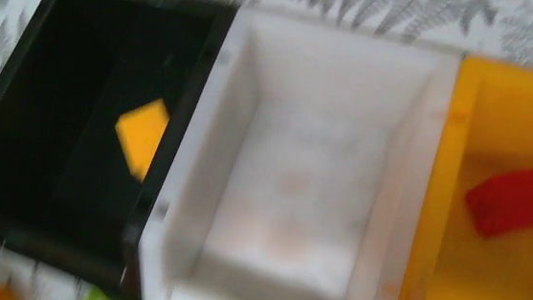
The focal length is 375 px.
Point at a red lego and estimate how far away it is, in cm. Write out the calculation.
Position in the image: (510, 199)
Endpoints: (504, 174), (517, 230)
Apparent size = sqrt((517 - 504)**2 + (230 - 174)**2) = 57 px
Actual size ~ 3.2 cm
Distance from the camera = focal length * actual size / apparent size = 375 * 3.2 / 57 = 21.1 cm
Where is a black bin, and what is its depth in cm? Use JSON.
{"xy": [51, 151], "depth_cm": 26.1}
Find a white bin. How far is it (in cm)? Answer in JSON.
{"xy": [304, 218], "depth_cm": 25.1}
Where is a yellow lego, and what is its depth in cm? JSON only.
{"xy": [141, 136], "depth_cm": 24.5}
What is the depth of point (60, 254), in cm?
22.2
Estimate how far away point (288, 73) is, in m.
0.235
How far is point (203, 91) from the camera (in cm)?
19.7
